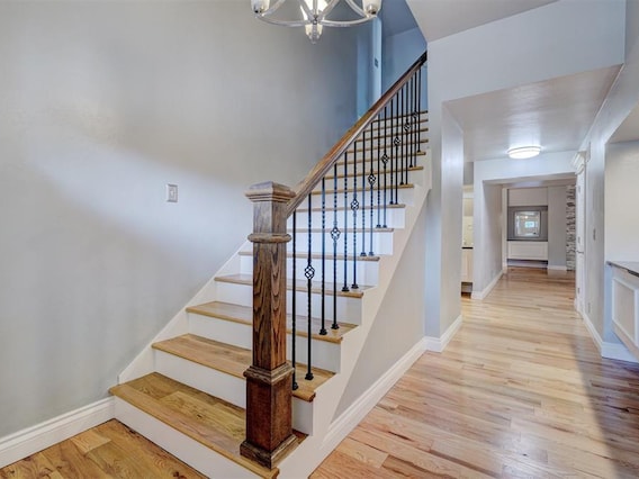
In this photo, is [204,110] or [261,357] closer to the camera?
[261,357]

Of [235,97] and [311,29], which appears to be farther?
[235,97]

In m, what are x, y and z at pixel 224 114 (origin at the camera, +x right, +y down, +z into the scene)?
(-0.73, -0.95, 2.52)

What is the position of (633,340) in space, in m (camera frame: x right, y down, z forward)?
(2.05, 0.66, 2.29)

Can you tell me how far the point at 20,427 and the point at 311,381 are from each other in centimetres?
137

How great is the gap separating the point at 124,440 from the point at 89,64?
1.94 m

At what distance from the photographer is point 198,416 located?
1579 millimetres

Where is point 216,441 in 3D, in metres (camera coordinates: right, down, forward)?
(-0.44, 0.85, 1.40)

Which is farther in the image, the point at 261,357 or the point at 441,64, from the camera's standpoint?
the point at 441,64

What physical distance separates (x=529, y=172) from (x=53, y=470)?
5.87m

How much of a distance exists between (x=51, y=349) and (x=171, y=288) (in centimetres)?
71

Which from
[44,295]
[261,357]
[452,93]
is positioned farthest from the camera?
[452,93]

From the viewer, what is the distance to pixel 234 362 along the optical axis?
1.81 meters

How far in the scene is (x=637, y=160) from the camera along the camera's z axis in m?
2.74

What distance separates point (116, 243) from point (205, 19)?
1697 mm

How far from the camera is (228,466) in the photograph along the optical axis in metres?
1.33

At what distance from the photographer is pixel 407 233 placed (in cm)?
249

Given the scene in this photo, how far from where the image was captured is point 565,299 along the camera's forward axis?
17.2 feet

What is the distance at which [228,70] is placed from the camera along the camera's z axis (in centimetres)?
255

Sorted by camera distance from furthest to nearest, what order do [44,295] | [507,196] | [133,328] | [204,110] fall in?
[507,196] > [204,110] > [133,328] > [44,295]

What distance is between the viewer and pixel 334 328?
175 centimetres

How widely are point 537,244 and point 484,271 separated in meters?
5.53

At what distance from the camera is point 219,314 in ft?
6.96
